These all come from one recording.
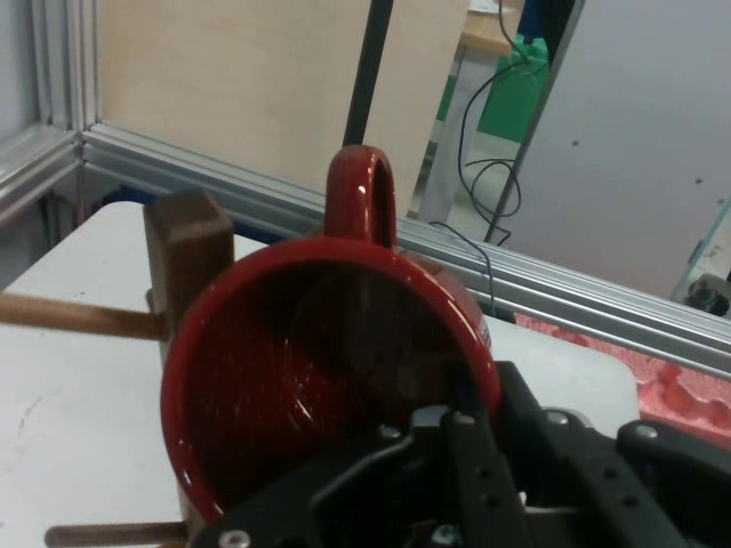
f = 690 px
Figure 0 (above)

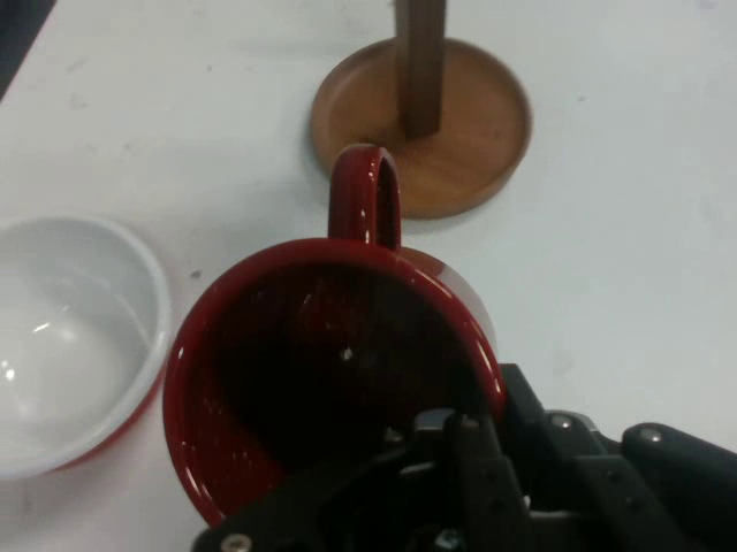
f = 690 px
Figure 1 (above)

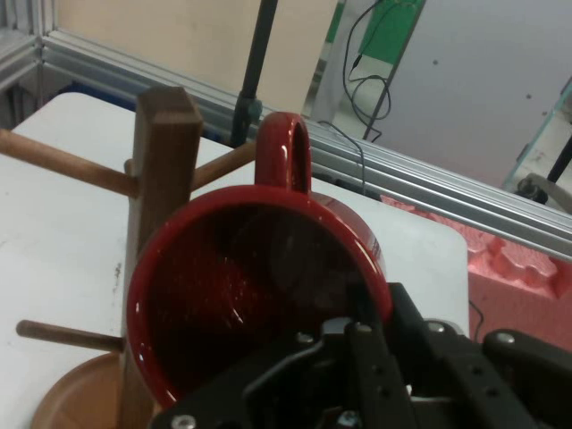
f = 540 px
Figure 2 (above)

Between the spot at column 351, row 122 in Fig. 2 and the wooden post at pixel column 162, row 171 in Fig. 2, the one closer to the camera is the wooden post at pixel column 162, row 171 in Fig. 2.
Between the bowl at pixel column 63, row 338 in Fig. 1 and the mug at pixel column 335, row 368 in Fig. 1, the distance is 250 millimetres.
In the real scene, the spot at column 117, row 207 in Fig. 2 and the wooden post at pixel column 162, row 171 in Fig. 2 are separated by 410 millimetres, point to point.
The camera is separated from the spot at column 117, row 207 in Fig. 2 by 619 millimetres.
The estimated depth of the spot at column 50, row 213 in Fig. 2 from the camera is 587 millimetres.
